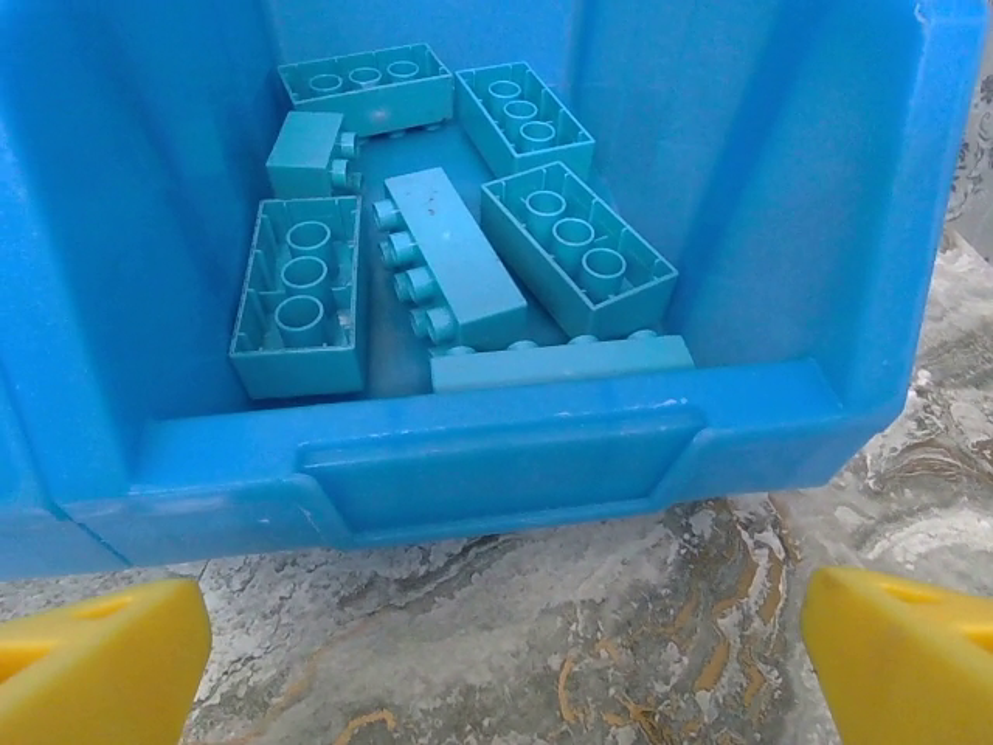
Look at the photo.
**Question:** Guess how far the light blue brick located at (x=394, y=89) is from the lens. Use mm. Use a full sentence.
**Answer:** From the viewpoint of this photo, the light blue brick located at (x=394, y=89) is 237 millimeters away.

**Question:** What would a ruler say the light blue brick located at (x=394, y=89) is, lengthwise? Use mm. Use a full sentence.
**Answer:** Along its longest axis, the light blue brick located at (x=394, y=89) measures 63 millimeters.

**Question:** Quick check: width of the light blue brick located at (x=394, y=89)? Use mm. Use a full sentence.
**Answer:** For the light blue brick located at (x=394, y=89), the width is 35 millimeters.

